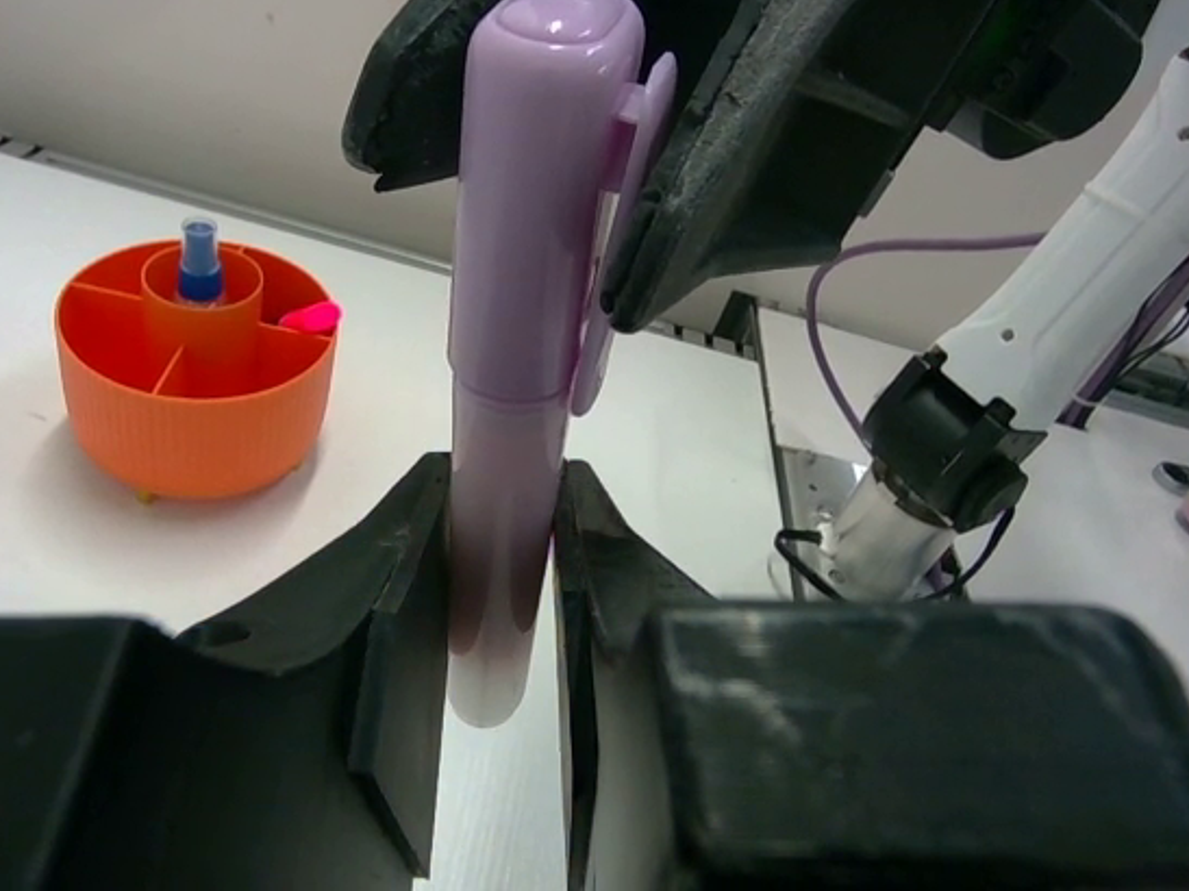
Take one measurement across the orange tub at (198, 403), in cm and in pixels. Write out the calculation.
True size ≈ 13.4 cm
Edges: (61, 370), (331, 370)
Size in pixels = 331 − 61 = 270 px
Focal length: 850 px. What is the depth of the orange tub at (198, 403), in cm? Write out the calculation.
Depth = focal length × true size ÷ size in pixels = 850 × 13.4 ÷ 270 = 42.2 cm
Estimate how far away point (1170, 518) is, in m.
0.721
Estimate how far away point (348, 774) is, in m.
0.075
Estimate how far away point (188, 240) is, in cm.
42.3
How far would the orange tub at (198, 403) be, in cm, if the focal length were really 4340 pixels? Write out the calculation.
Depth = focal length × true size ÷ size in pixels = 4340 × 13.4 ÷ 270 = 215.4 cm
